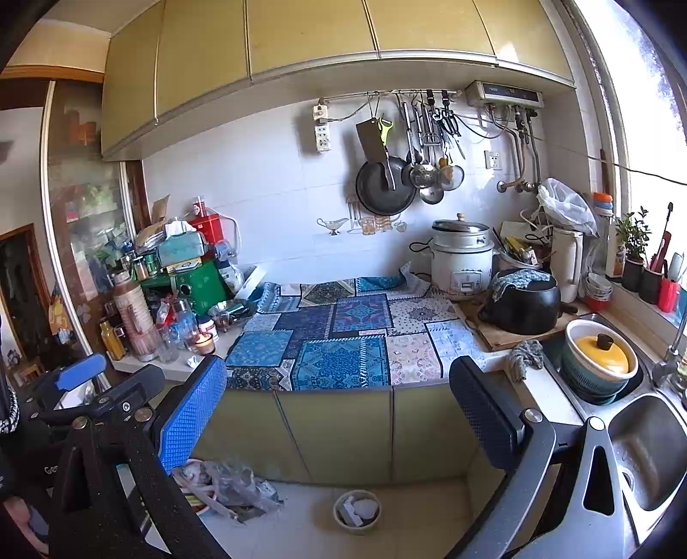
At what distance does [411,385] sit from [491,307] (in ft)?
1.003

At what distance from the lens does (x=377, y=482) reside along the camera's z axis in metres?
0.823

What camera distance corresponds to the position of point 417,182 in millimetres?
854

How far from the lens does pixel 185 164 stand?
949 mm

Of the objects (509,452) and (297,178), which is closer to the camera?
(509,452)

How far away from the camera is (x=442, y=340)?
65.6 centimetres

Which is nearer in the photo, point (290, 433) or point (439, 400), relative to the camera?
point (439, 400)

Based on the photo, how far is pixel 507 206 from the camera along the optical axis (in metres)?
0.891

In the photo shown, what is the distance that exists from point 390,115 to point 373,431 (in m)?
1.056

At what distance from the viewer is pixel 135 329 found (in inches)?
26.55

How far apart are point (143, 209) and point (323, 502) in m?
1.561

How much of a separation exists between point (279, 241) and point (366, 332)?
1.716 feet

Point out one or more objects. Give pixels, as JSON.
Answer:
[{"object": "lidded bowl", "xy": [600, 356]}, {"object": "sink", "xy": [644, 447]}]

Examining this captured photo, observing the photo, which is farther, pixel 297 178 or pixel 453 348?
pixel 297 178

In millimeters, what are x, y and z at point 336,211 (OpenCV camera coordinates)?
(2, -276, 982)

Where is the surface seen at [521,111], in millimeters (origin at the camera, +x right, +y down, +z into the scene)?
(727, -678, 677)

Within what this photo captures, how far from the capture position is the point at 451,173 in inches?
32.16

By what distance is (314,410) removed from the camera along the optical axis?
2.203 feet
